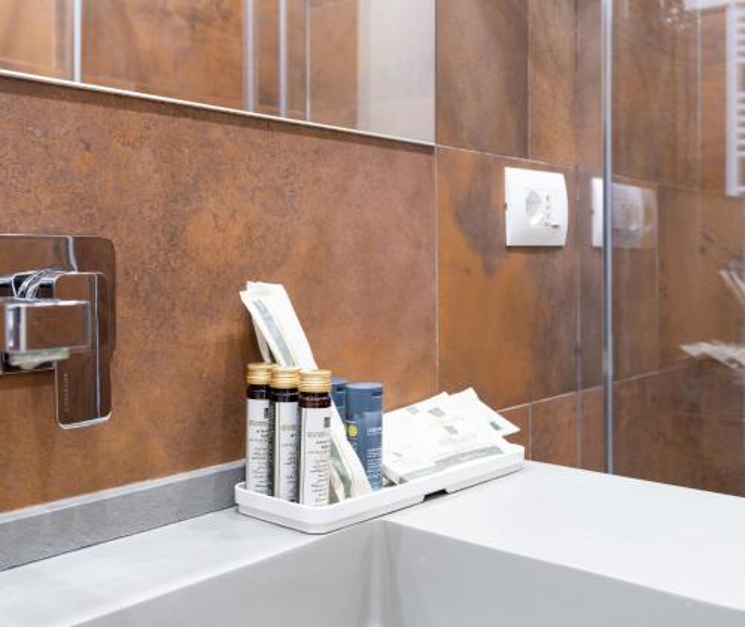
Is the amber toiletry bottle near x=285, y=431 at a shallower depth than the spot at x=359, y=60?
Yep.
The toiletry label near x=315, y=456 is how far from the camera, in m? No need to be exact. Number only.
0.96
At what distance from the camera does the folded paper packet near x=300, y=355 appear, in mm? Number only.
1017
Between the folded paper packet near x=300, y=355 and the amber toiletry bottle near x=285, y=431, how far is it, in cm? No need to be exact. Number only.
7
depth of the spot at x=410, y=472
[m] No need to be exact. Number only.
1.05
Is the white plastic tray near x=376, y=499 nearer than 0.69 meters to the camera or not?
Nope.
